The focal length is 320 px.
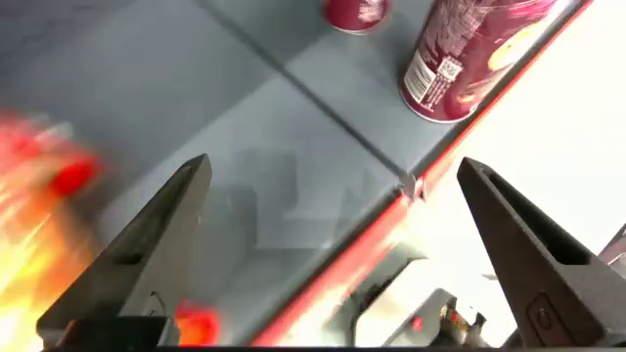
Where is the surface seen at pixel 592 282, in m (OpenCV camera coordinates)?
(0.064, 0.022, 0.075)

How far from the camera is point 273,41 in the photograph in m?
0.287

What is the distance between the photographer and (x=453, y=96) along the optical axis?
22.7 centimetres

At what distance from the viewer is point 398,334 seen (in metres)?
0.871

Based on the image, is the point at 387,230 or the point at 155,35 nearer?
the point at 387,230

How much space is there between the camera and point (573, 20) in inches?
11.94

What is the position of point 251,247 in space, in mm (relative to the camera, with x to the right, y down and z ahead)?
(-42, 44, 220)

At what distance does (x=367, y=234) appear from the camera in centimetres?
23.7

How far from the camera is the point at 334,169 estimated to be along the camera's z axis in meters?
0.242

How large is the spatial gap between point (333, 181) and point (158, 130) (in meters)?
0.143

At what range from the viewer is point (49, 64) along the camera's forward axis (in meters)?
0.275

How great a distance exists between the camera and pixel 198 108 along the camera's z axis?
10.33 inches

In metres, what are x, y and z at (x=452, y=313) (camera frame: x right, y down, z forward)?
(0.390, 0.363, 0.910)

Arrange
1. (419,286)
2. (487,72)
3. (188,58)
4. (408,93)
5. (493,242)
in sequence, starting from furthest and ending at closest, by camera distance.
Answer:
1. (419,286)
2. (188,58)
3. (408,93)
4. (487,72)
5. (493,242)

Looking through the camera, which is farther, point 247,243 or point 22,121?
point 22,121

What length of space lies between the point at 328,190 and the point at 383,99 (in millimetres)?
92

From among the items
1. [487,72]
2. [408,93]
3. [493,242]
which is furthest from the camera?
[408,93]

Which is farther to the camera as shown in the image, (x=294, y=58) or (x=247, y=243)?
(x=294, y=58)

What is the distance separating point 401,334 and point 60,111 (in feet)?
2.903

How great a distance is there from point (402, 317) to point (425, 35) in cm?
83.5

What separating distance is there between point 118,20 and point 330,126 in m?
0.222

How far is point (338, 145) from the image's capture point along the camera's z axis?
0.250 metres

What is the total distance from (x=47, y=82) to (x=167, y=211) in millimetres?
265
